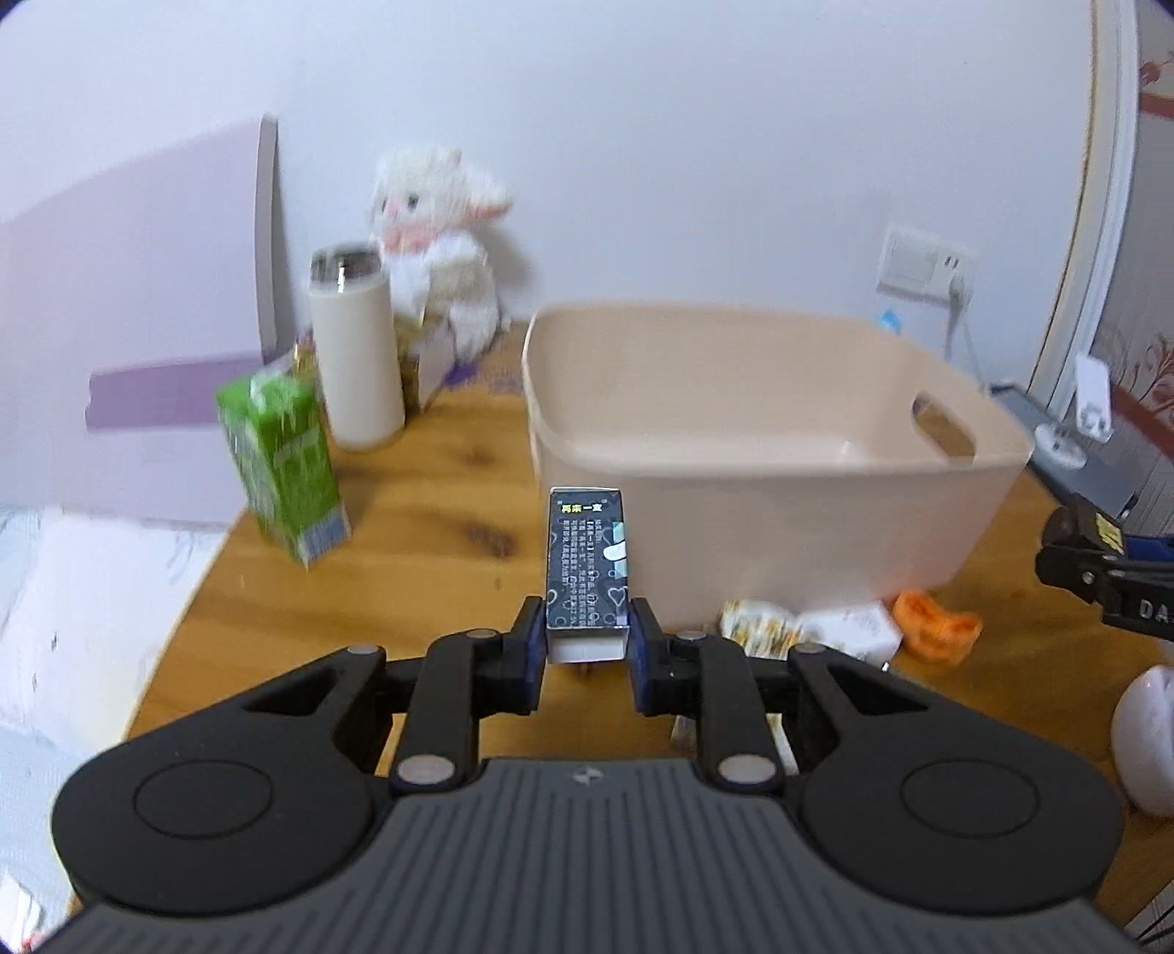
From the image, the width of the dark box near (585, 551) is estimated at 2.2 cm.
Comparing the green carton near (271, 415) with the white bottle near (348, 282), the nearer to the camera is the green carton.
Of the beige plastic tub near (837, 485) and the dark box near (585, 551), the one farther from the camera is the beige plastic tub.
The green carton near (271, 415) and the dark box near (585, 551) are 19.9 cm apart.
